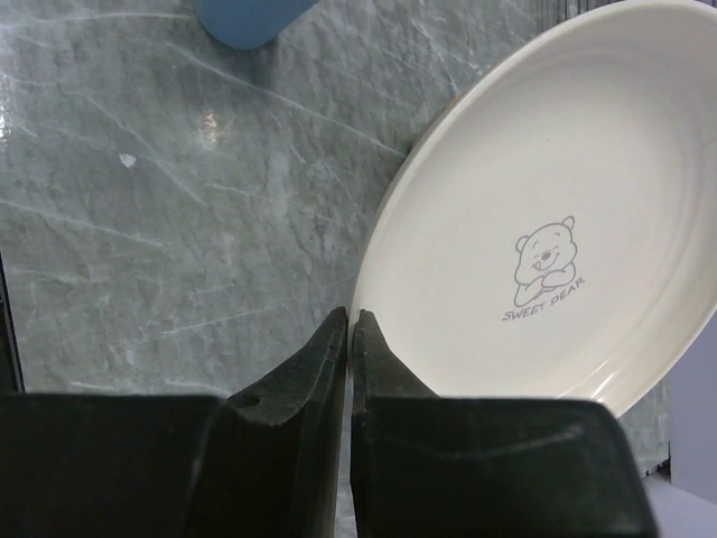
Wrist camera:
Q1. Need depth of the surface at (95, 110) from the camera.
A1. 271 millimetres

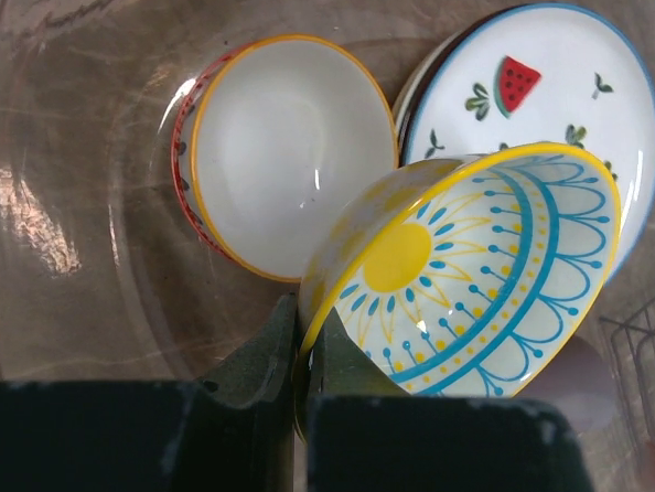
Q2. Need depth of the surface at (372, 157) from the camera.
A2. 231 millimetres

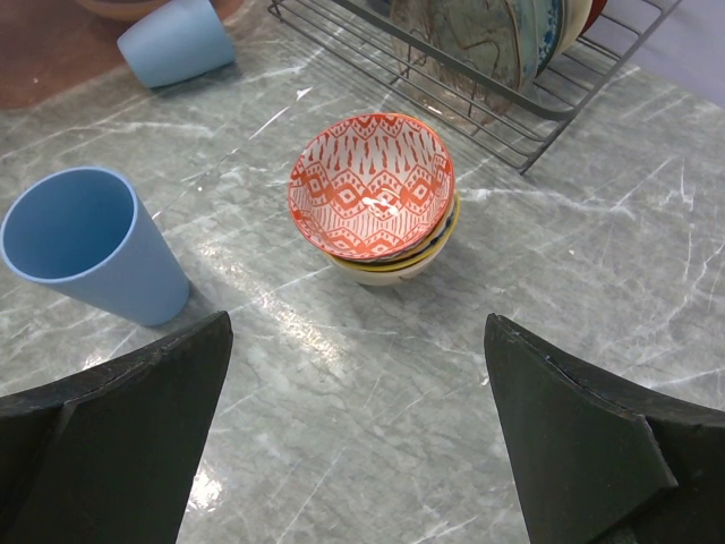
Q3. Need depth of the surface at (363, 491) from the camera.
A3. 333 millimetres

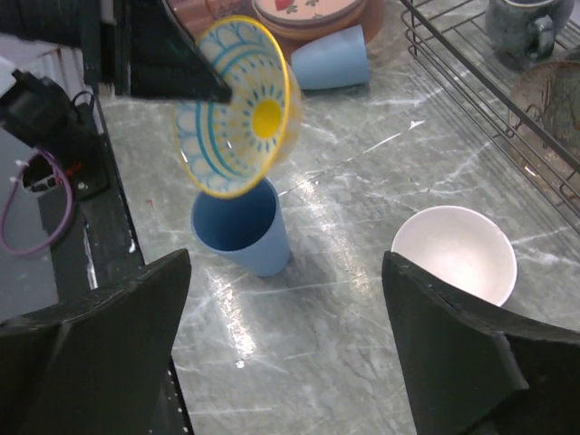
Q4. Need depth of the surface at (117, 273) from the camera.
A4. 475 millimetres

